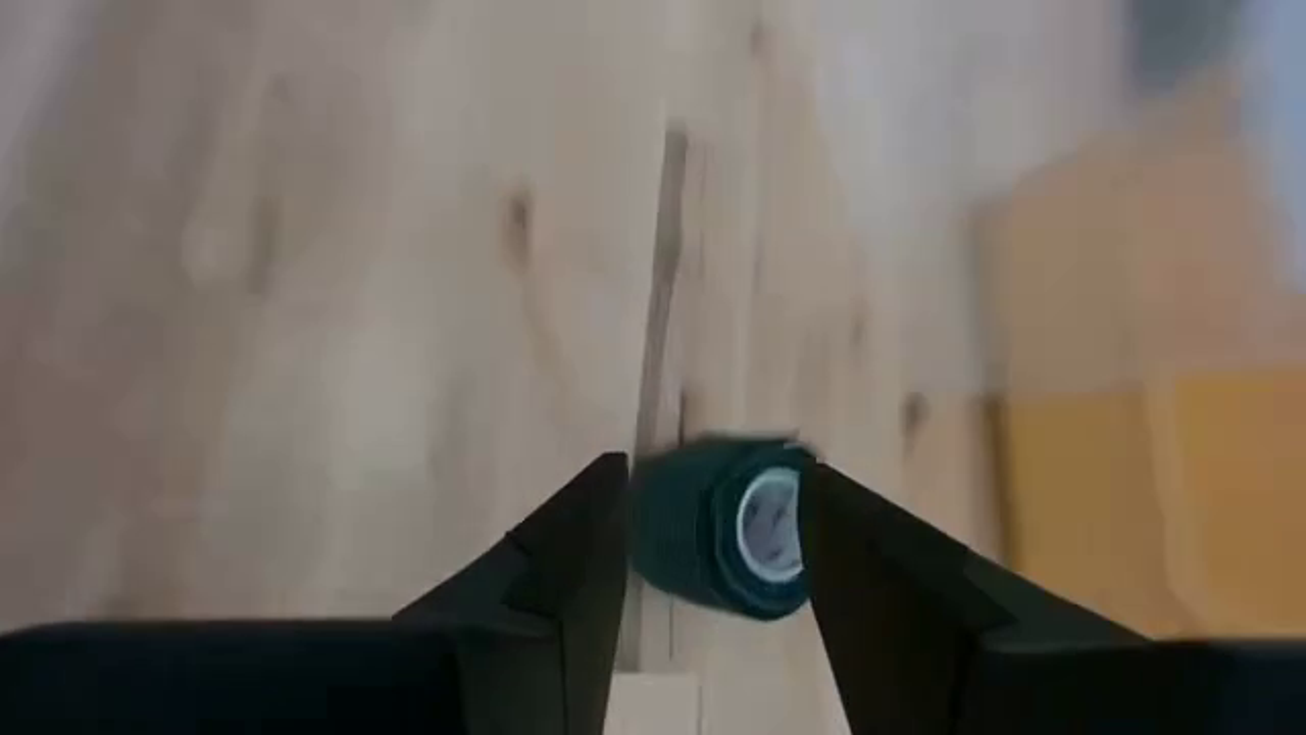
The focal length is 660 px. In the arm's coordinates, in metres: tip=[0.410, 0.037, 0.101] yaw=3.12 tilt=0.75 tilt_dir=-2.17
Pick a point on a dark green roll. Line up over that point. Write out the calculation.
Dark green roll: pixel (715, 491)
Where the gripper would land: (530, 508)
Gap right in the picture ≈ 0.037 m
Gap up in the picture ≈ 0.004 m
Picture right, in the arm's axes = (cos(yaw), sin(yaw)) = (cos(3.12), sin(3.12)) = (-1.000, 0.022)
Picture up, in the arm's axes = (-sin(yaw), cos(yaw)) = (-0.022, -1.000)
Move = gap right × picture right + gap up × picture up = 0.037 × (-1.000, 0.022) + 0.004 × (-0.022, -1.000) = (-0.037, -0.003) m
New position = tip + move = (0.410, 0.037) + (-0.037, -0.003) = (0.373, 0.034) m
Length of the move = √((-0.037)² + (-0.003)²) = 0.037 m
Lined up to begin with (within 0.02 m)? 0.037 ≥ 0.02, so no
